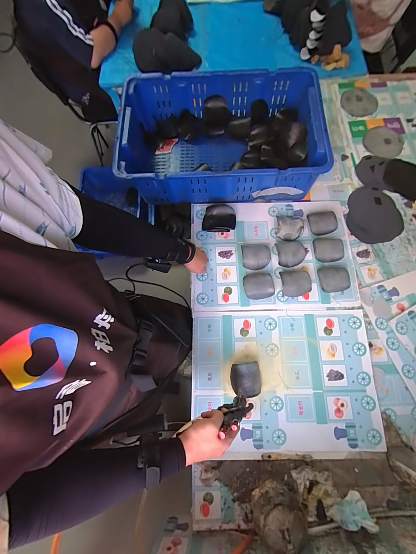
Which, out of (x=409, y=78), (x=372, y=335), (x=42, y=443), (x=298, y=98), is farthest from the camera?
(x=409, y=78)

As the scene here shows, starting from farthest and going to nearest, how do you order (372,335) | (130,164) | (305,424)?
(130,164) → (372,335) → (305,424)

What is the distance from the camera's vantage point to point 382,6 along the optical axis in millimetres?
1283

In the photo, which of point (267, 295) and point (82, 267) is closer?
point (82, 267)

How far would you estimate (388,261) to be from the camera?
758mm

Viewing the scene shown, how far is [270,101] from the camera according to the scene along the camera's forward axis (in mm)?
912

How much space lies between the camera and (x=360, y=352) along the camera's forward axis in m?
0.662

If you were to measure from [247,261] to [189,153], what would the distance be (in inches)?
20.95

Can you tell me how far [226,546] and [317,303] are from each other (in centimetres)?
68.5

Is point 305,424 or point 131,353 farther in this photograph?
point 305,424

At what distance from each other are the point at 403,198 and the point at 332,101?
52.3 cm

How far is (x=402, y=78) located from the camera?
108.1cm

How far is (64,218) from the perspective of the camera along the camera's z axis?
0.329m

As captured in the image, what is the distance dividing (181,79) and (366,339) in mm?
1114

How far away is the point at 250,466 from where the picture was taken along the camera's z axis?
0.586m

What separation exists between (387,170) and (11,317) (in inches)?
46.20

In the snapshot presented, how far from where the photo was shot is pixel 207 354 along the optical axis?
68.8 cm

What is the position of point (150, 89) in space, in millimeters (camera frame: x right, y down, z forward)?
(-218, -713, 899)

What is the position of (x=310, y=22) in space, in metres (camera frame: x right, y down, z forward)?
(0.486, -1.195, 1.092)

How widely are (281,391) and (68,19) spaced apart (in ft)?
5.894

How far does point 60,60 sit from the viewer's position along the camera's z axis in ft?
4.156

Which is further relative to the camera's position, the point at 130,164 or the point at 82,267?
the point at 130,164

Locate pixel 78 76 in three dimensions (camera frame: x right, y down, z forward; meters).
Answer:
(-0.696, -1.078, 1.290)
